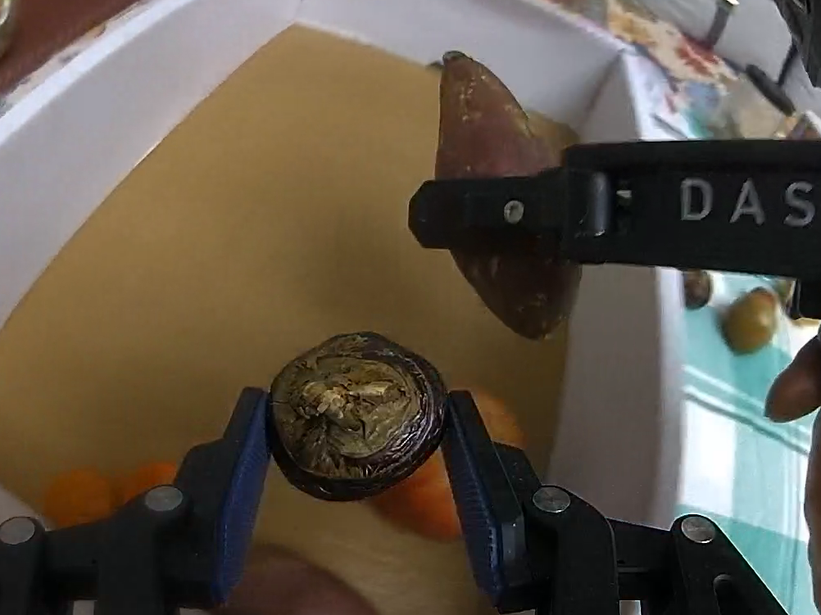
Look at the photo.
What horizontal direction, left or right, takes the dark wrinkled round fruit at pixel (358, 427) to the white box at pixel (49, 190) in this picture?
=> Left.
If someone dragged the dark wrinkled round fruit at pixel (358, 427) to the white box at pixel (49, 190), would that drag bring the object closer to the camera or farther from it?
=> Farther.
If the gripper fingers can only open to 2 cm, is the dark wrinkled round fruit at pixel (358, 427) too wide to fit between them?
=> Yes.
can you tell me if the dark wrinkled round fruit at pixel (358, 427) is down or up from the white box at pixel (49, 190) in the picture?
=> Down.
